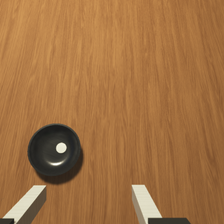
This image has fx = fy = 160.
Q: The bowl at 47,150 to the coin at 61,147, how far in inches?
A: approximately 1.0 in
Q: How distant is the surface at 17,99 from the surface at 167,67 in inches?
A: approximately 13.9 in
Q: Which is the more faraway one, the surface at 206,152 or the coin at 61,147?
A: the surface at 206,152
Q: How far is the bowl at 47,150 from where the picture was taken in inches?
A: approximately 11.3 in
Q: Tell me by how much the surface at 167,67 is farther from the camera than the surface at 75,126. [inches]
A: approximately 3.5 in
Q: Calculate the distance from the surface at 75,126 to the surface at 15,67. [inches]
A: approximately 7.4 in
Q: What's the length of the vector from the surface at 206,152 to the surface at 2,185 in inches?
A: approximately 15.9 in
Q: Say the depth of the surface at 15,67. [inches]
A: approximately 12.9 in
